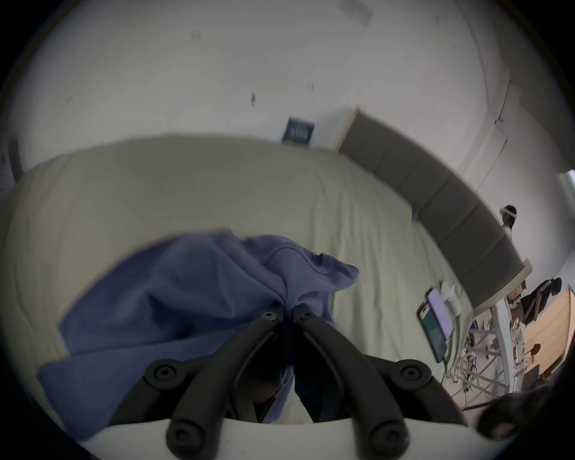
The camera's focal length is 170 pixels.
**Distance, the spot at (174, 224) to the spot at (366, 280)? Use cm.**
29.8

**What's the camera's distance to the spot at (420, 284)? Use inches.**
11.6

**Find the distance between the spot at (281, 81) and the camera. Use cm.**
61.8

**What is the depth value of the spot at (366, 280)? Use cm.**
24.9

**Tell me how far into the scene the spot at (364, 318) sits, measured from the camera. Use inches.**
8.2

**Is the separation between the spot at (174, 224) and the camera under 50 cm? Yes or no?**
Yes

